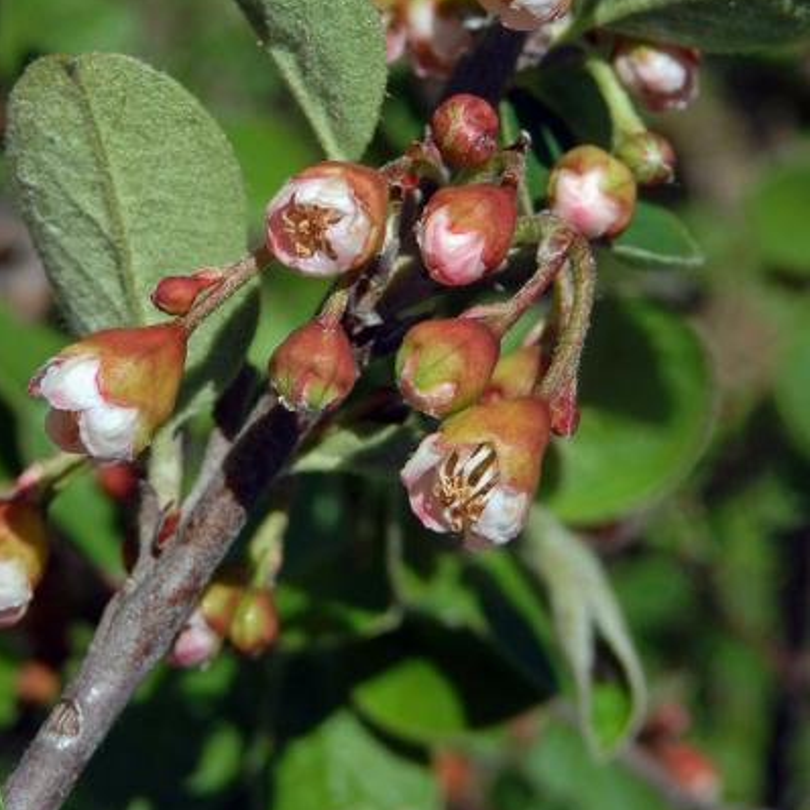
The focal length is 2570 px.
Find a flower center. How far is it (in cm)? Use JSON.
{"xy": [467, 483], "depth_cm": 12.6}
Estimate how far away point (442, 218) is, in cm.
12.4
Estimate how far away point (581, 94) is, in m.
0.145
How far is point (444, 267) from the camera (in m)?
0.123
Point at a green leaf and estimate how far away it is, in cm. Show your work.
Location: (127, 196)
Endpoints: (58, 58), (224, 379)
Span in pixels = sqrt((224 - 58)^2 + (379 - 58)^2) = 361 px
Physical span ≈ 1.9 cm
Distance from the camera = focal length * physical span / span in pixels = 2570 * 1.9 / 361 = 13.5 cm
